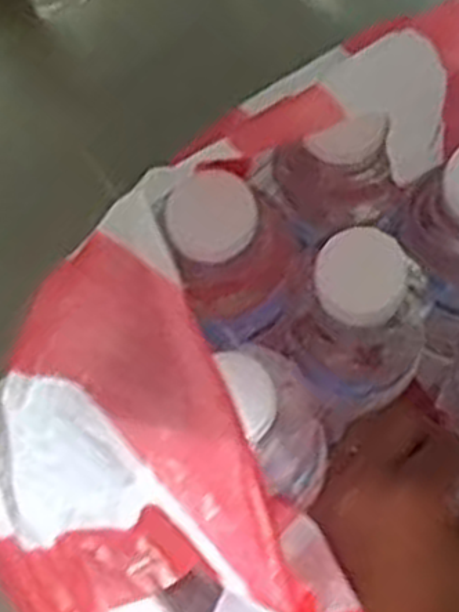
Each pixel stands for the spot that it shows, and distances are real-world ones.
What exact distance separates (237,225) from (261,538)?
122mm

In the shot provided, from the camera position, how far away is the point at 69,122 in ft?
2.411

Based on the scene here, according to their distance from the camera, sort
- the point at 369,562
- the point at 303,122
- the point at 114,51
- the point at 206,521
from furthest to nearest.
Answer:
1. the point at 114,51
2. the point at 369,562
3. the point at 303,122
4. the point at 206,521

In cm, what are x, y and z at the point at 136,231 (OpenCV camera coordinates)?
(-2.6, -2.1, 30.8)

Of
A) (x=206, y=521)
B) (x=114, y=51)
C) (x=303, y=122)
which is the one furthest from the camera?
(x=114, y=51)

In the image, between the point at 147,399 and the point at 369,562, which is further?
the point at 369,562

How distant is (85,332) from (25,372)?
1.8 centimetres

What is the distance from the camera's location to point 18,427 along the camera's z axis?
0.295m

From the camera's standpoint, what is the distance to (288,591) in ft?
1.021

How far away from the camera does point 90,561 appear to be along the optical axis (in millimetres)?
300

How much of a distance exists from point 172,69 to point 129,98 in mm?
36

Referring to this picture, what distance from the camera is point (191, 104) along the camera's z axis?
75.4 centimetres

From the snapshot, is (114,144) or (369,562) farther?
(114,144)

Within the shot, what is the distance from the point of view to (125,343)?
11.81 inches

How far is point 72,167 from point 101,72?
6.8 cm

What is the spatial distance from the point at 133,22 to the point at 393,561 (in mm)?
428

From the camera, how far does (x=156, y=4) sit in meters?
0.724

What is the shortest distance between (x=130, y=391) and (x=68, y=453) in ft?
0.074

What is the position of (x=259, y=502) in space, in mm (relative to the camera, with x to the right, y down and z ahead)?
(9, 53, 305)

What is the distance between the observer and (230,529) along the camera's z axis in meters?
0.298

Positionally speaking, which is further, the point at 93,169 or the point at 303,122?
the point at 93,169

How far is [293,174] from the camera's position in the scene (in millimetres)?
429

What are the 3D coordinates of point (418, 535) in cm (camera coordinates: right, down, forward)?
(7.7, 9.2, 44.6)
